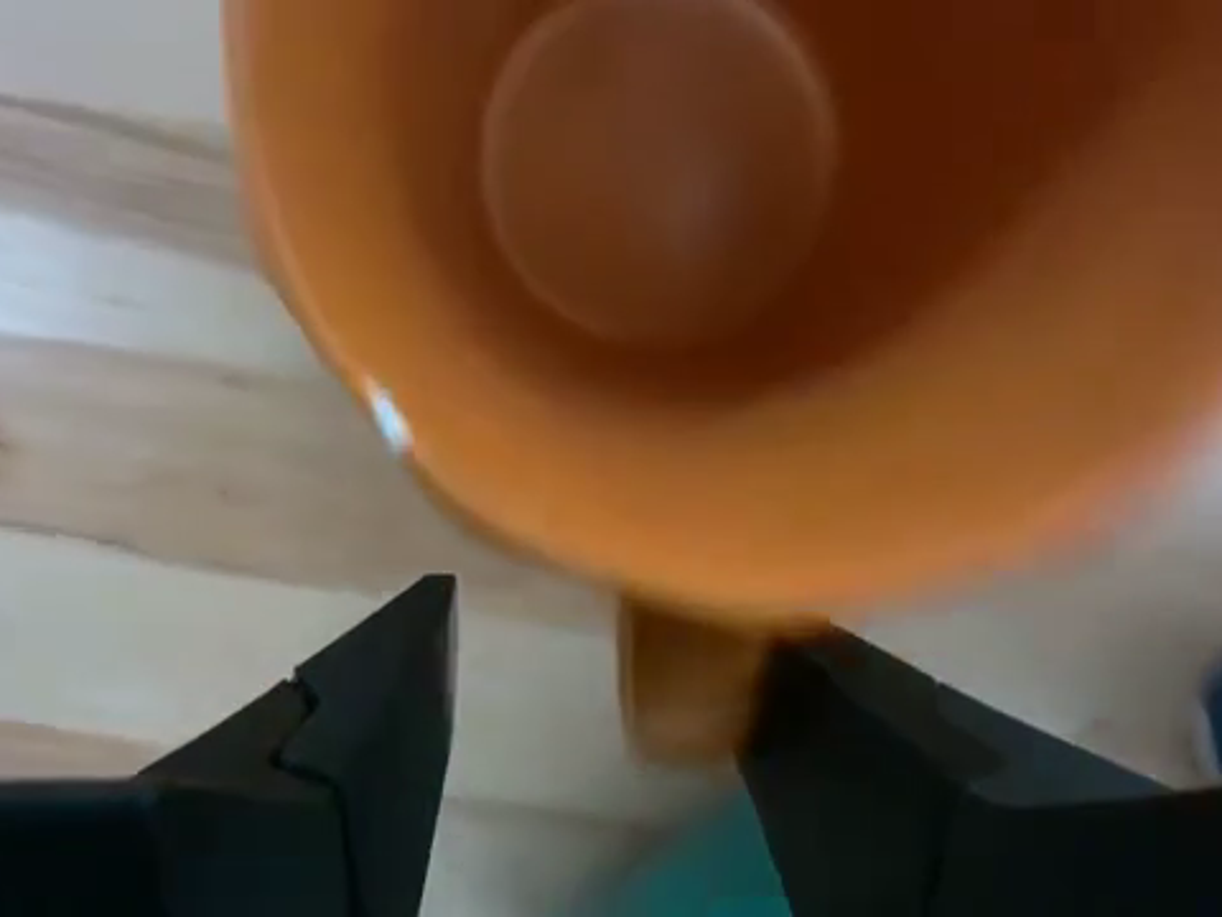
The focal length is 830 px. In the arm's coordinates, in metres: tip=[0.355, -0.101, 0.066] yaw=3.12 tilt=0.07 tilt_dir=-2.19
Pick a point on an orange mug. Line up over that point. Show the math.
Orange mug: at (759, 281)
Where the gripper would land: (587, 609)
Gap right in the image ≈ 0.037 m
Gap up in the image ≈ 0.039 m
Image right, in the arm's axes = (cos(yaw), sin(yaw)) = (cos(3.12), sin(3.12)) = (-1.000, 0.022)
Image up, in the arm's axes = (-sin(yaw), cos(yaw)) = (-0.022, -1.000)
Move = gap right * image right + gap up * image up = 0.037 * (-1.000, 0.022) + 0.039 * (-0.022, -1.000) = (-0.038, -0.038) m
New position = tip + move = (0.355, -0.101) + (-0.038, -0.038) = (0.317, -0.139) m
Distance to move = sqrt((-0.038)^2 + (-0.038)^2) = 0.054 m
Lined up already (within 0.02 m)? 0.054 >= 0.02, so no
